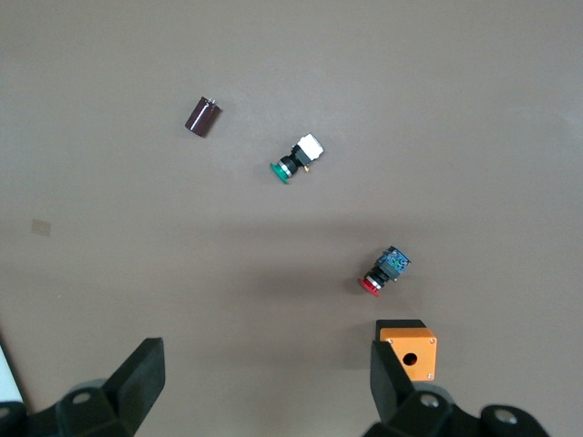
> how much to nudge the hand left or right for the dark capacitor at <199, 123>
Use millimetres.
Roughly 123 millimetres to the left.
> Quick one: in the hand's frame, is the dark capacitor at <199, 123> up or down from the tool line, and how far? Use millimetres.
Move the gripper 159 millimetres up.
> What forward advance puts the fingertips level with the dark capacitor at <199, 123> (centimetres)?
Looks like 36.9 centimetres.
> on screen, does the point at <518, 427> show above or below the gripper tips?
In the frame, the point at <518, 427> is below the gripper tips.
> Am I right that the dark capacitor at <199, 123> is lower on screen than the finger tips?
No.
